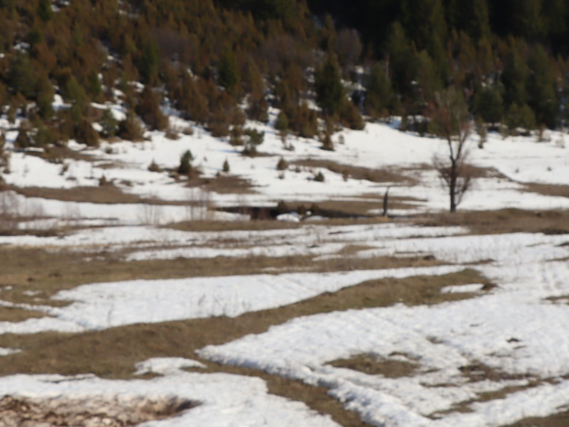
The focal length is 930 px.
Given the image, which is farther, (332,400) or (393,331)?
(393,331)

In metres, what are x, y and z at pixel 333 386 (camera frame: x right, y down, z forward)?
(0.88, 3.03, 16.50)

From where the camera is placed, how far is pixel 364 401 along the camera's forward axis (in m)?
15.4

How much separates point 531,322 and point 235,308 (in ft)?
24.8

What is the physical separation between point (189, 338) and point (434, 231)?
20.6 meters

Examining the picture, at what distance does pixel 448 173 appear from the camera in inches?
2018

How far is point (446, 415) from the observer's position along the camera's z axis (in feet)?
48.4

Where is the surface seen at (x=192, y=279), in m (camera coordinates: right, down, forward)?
(-2.81, 2.01, 28.86)

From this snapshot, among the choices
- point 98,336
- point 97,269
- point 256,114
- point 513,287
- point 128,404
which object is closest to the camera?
point 128,404

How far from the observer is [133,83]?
258 ft

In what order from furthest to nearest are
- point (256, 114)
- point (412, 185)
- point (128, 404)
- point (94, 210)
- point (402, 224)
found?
point (256, 114) > point (412, 185) > point (94, 210) > point (402, 224) > point (128, 404)

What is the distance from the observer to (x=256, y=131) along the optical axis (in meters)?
71.0

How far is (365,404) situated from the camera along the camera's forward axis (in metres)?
15.2

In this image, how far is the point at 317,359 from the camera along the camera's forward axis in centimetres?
1873

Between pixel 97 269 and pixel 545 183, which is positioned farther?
pixel 545 183

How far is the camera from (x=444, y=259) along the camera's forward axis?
105 ft

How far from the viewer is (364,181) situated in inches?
2547

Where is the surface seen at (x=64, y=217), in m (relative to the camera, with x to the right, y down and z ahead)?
(-11.43, 0.21, 49.43)

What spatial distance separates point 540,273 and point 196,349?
1235cm

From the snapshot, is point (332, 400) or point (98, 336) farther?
point (98, 336)

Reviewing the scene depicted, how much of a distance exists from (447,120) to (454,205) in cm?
500

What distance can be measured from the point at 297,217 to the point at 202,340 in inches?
1179

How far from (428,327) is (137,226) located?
2552 cm
